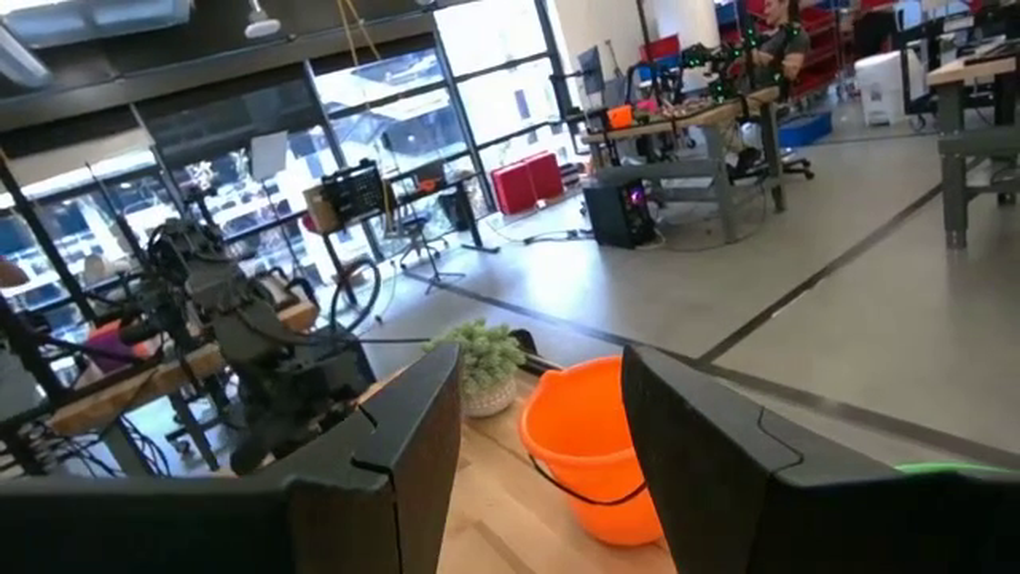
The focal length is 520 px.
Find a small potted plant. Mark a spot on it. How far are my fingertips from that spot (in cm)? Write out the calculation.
Where the fingertips would meet: pixel (558, 372), depth ≈ 10.9 cm
Small potted plant: pixel (490, 349), depth ≈ 74.2 cm
Ahead = object depth - fingertip depth = 74.2 - 10.9 = 63.3 cm
Right of the fingertips ≈ -3.6 cm
Down from the fingertips ≈ 7.5 cm
Distance = √(ahead² + right² + down²) = √(63.3² + (-3.6)² + 7.5²) = 63.8 cm
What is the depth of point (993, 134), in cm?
221.1
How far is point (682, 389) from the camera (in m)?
0.08
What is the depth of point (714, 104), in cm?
341.5
